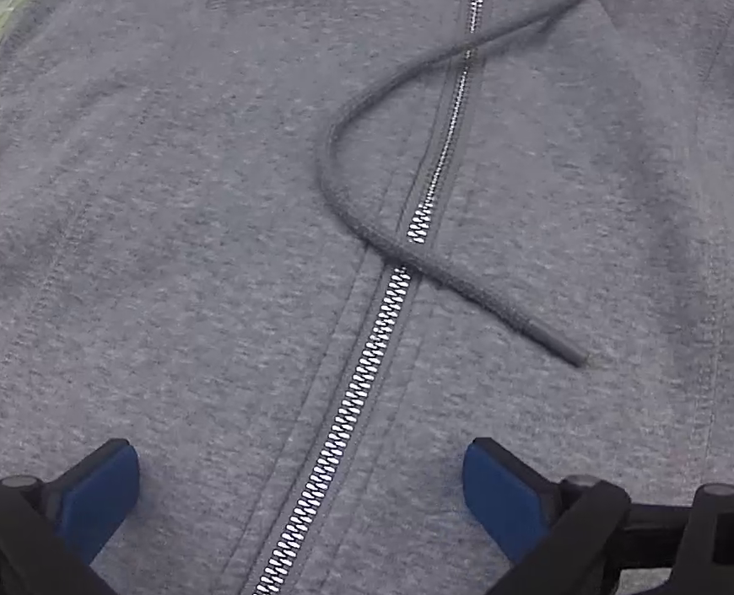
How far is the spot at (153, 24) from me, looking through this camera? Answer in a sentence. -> The z-distance from the camera to the spot at (153, 24) is 22.1 cm.
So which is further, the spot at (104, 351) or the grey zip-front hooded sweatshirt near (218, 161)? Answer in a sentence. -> Between the spot at (104, 351) and the grey zip-front hooded sweatshirt near (218, 161), the greater distance from the camera belongs to the grey zip-front hooded sweatshirt near (218, 161).
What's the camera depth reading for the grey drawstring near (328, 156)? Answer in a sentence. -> The image puts the grey drawstring near (328, 156) at a depth of 19.1 cm.
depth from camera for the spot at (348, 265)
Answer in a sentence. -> The spot at (348, 265) lies at roughly 18.1 cm from the camera.
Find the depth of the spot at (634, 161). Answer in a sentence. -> In camera coordinates, the spot at (634, 161) has a depth of 18.8 cm.
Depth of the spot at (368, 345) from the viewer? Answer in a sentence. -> Along the camera's viewing axis, the spot at (368, 345) is 17.2 cm out.
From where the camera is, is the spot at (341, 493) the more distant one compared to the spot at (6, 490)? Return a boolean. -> True
